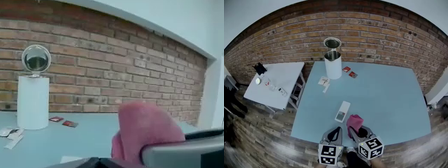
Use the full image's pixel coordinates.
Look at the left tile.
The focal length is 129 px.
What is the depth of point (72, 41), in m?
0.740
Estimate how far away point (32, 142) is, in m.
0.397
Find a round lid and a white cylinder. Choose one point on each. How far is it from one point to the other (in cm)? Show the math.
Round lid: pixel (36, 59), depth ≈ 55.2 cm
White cylinder: pixel (31, 104), depth ≈ 47.6 cm
Offset across the image ≈ 19.9 cm
Depth offset = 55.2 − 47.6 = 7.6 cm
Straight-line distance = √(offset across the image² + depth offset²) = √(19.9² + 7.6²) = 21.3 cm
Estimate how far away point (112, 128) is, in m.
0.619
